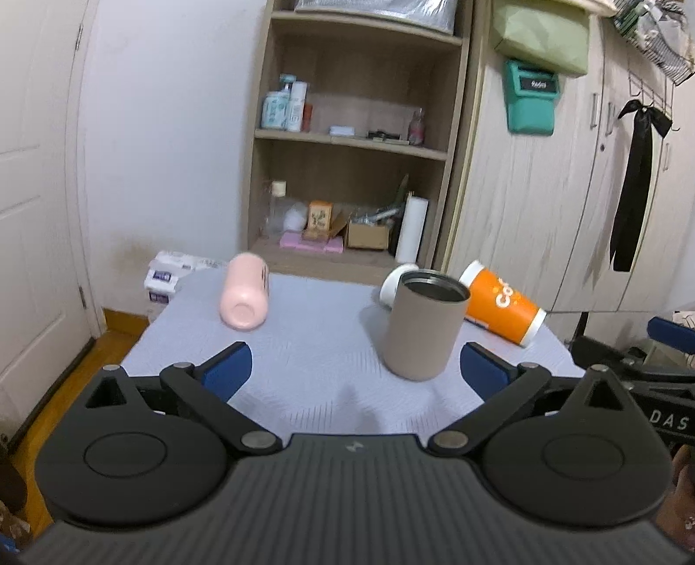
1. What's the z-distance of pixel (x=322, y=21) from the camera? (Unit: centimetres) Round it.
58
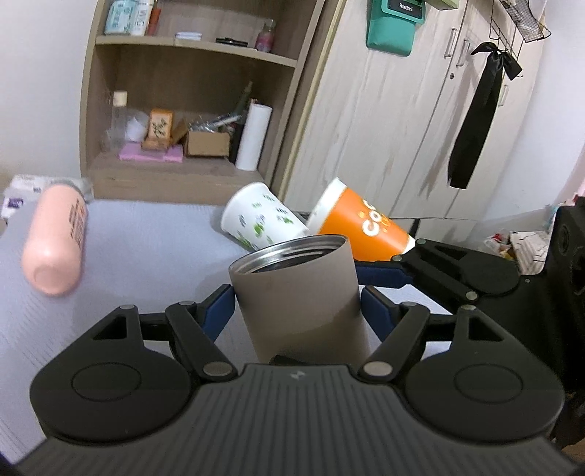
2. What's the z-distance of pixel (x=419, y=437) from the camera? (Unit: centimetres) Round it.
4
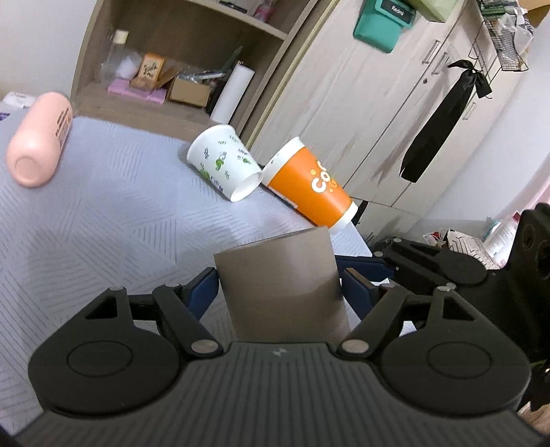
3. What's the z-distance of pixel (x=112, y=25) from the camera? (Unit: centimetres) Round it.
45
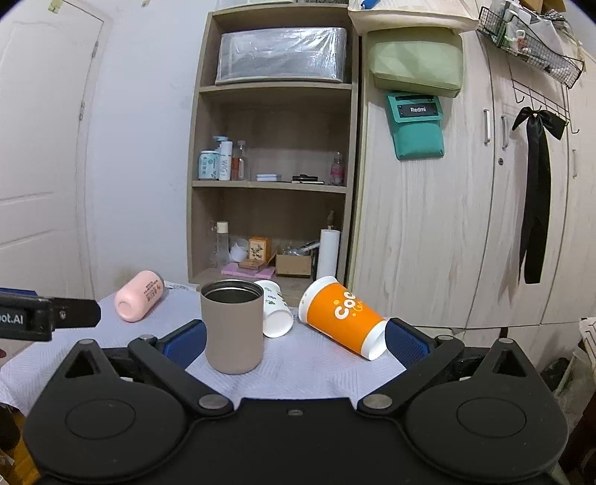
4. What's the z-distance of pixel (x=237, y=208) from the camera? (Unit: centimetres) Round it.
106
